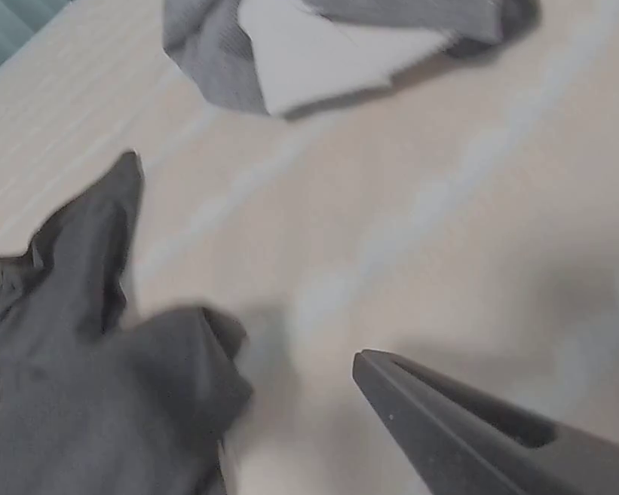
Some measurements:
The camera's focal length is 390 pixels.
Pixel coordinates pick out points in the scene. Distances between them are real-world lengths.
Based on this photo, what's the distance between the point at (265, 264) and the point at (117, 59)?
33.7 centimetres.

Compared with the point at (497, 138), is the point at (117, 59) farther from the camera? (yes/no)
Yes.

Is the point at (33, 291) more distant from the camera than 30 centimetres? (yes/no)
No.

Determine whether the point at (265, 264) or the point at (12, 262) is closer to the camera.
The point at (265, 264).

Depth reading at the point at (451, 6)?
14.2 centimetres.

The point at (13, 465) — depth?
13.7 centimetres.

